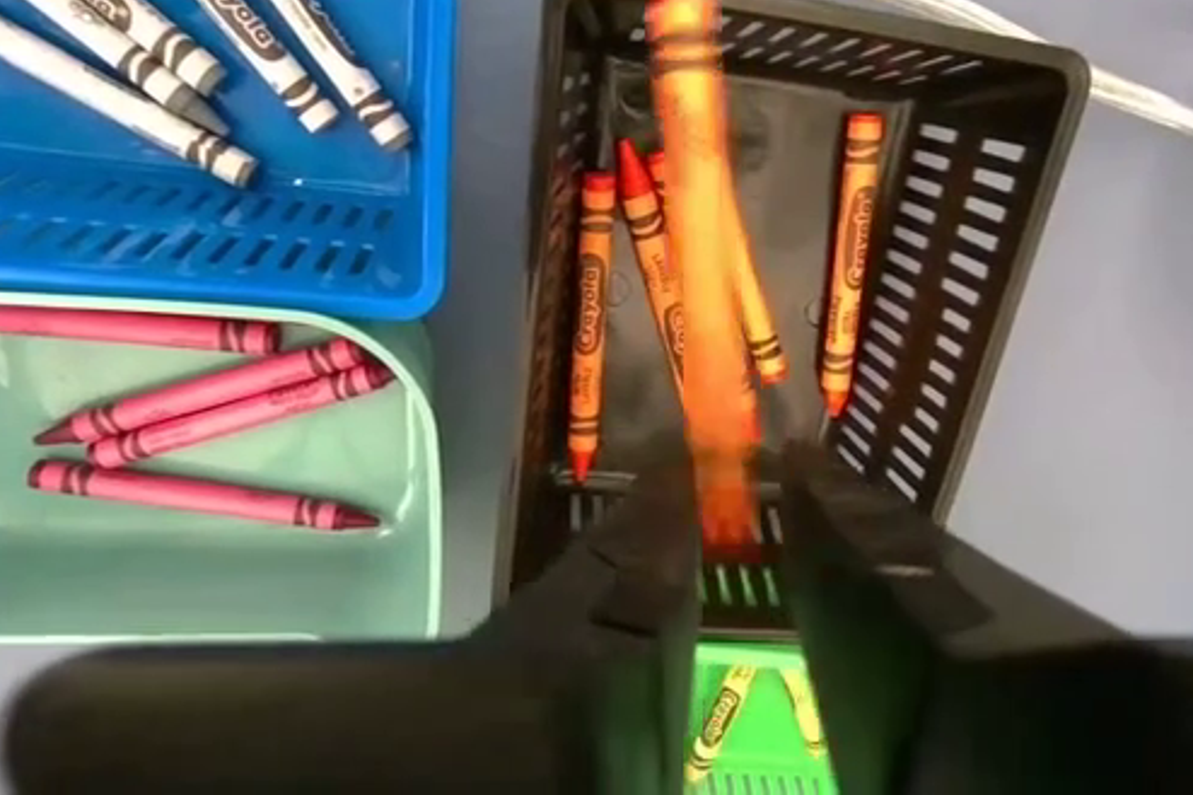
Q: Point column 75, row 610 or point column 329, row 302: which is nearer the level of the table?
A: point column 75, row 610
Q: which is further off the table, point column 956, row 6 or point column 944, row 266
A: point column 944, row 266
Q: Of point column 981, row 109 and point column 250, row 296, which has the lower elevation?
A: point column 981, row 109
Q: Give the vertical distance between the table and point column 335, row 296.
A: 5.9 cm
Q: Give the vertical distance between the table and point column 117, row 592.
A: 2.6 cm
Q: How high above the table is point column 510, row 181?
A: 0.0 cm
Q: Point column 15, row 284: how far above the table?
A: 5.9 cm
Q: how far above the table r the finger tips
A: 12.2 cm
